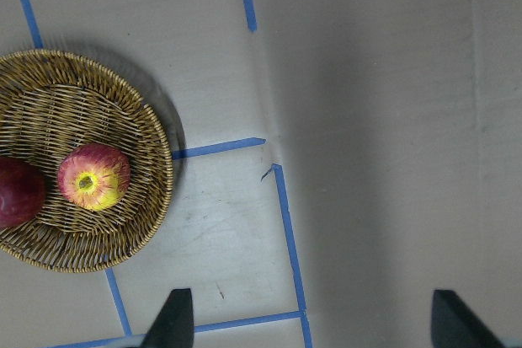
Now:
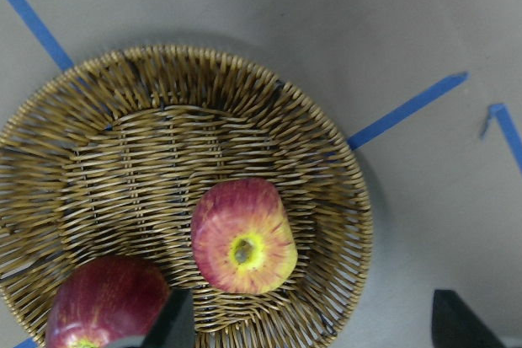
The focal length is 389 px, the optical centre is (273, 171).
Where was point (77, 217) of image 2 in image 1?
[9, 130]
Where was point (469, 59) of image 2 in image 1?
[268, 132]
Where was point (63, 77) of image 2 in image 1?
[27, 52]
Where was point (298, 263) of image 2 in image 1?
[130, 210]
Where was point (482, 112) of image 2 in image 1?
[268, 166]
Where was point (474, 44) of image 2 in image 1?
[273, 125]
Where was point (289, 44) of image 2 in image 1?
[167, 83]
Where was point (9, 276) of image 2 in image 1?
out of view
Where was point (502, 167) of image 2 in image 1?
[271, 203]
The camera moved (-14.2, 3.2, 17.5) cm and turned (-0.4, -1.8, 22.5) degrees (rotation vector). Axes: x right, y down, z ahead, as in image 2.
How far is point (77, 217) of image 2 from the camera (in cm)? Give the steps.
In image 1: (9, 130)
Lens distortion: small
Without the rotation = (9, 130) rotated by (0.4, 1.8, -22.5) degrees = (30, 228)
Disparity in x = 30 - 77 = -47 px
Pixels from centre = 30 - 273 = -243 px
Depth = (focal length · move right - pixels from centre · move ahead) / disparity = (389 · (-14.2) - (-243) · 17.5) / (-47) = (-5523.8 - (-4252.5)) / (-47) = -1271.3 / (-47) = 27.0 cm
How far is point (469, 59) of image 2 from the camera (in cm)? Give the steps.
In image 1: (268, 132)
Lens distortion: small
Without the rotation = (268, 132) rotated by (0.4, 1.8, -22.5) degrees = (265, 132)
Disparity in x = 265 - 469 = -204 px
Pixels from centre = 265 - 273 = -8 px
Depth = (focal length · move right - pixels from centre · move ahead) / disparity = (389 · (-14.2) - (-8) · 17.5) / (-204) = (-5523.8 - (-140)) / (-204) = -5383.8 / (-204) = 26.4 cm
